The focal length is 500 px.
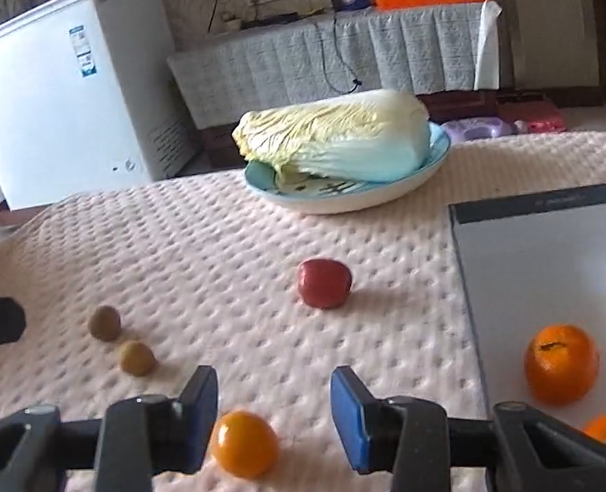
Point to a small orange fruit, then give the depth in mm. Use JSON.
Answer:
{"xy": [244, 444], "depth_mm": 219}

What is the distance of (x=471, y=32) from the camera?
1530 millimetres

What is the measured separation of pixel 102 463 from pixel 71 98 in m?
1.97

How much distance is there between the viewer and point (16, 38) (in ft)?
5.34

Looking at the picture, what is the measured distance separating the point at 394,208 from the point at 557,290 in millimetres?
178

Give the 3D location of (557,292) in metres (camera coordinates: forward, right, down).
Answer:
(0.284, 0.157, 0.028)

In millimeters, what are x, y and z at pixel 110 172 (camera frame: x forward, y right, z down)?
(1895, -759, -294)

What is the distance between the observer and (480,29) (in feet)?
4.95

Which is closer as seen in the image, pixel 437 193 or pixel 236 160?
pixel 437 193

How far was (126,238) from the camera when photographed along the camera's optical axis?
0.51m

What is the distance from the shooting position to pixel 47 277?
18.25 inches

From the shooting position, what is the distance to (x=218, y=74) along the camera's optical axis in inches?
72.00

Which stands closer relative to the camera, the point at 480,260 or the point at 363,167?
the point at 480,260

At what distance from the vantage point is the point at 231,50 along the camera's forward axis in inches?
69.64

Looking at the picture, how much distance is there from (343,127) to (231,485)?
321mm

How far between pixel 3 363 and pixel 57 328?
0.06 m

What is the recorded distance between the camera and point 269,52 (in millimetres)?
1741

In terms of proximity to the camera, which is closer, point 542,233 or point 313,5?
point 542,233
